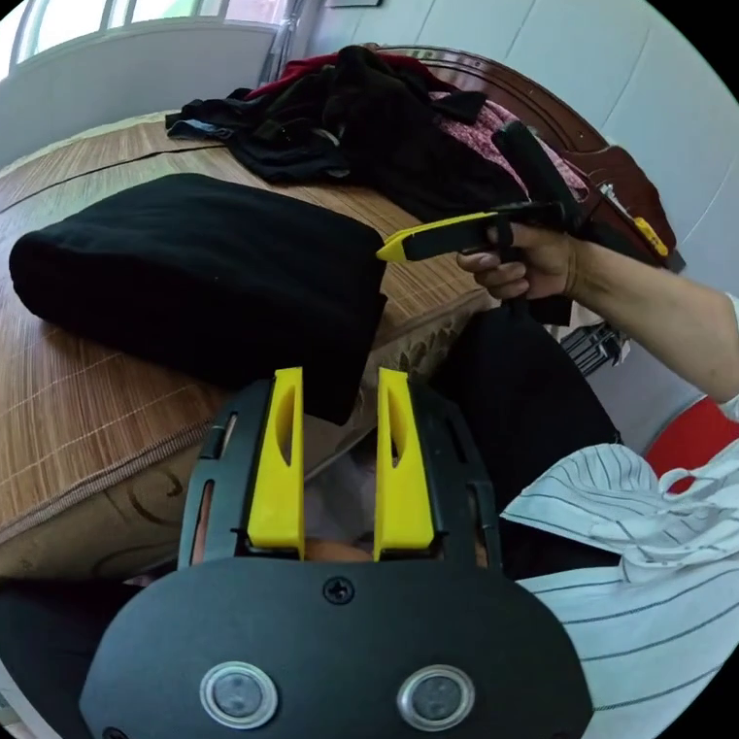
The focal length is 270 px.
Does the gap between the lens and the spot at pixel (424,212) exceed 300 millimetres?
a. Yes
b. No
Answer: a.
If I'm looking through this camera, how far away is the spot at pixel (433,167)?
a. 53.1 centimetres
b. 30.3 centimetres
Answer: a.
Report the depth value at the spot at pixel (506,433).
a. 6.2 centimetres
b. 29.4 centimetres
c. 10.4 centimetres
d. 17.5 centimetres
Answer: b.
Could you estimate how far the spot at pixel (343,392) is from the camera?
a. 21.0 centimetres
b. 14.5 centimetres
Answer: a.
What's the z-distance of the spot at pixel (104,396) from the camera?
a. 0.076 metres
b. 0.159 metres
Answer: b.
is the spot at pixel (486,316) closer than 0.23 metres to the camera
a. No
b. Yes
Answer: a.
